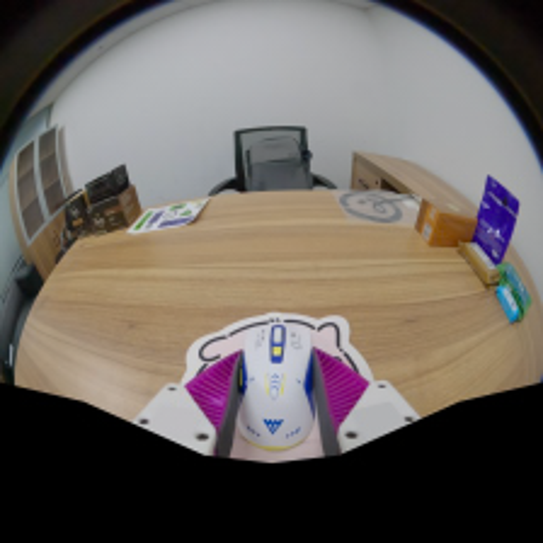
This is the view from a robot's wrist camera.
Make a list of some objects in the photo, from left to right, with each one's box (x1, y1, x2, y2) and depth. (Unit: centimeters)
- brown cardboard box: [90, 184, 141, 235]; 43.4 cm
- white mouse pad: [182, 313, 373, 383]; 21.2 cm
- black office chair: [208, 126, 337, 196]; 99.8 cm
- white mouse pad: [332, 189, 419, 228]; 45.5 cm
- wooden cabinet: [351, 153, 478, 216]; 91.8 cm

